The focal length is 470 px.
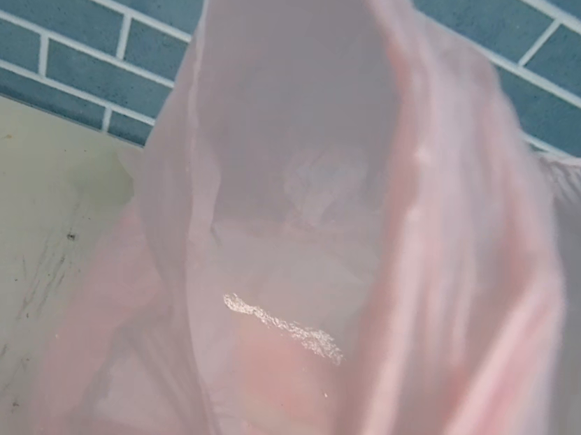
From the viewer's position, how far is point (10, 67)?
1.364ft

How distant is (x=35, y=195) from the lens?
1.148 feet

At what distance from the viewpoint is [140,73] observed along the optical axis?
1.416 feet

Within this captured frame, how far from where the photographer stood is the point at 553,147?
512 mm

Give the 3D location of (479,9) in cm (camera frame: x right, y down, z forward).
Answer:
(13.7, -14.1, 42.7)

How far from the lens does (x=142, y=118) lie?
0.458 metres

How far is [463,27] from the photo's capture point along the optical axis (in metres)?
0.434

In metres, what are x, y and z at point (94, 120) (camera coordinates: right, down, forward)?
(-0.192, -0.086, 0.453)

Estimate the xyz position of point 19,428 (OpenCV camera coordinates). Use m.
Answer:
(-0.156, 0.112, 0.234)

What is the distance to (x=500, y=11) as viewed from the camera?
1.410 feet

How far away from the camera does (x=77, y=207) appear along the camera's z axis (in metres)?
0.363

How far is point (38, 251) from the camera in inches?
12.55
